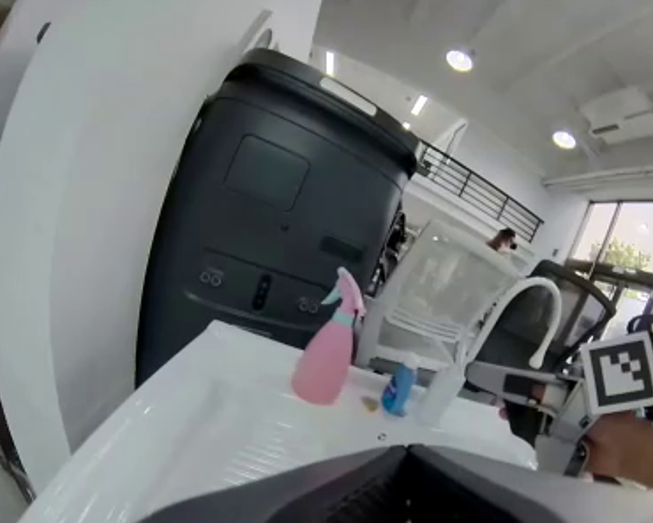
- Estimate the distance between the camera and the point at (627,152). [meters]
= 3.13
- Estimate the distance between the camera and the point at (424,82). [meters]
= 5.04
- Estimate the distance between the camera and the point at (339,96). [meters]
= 0.53
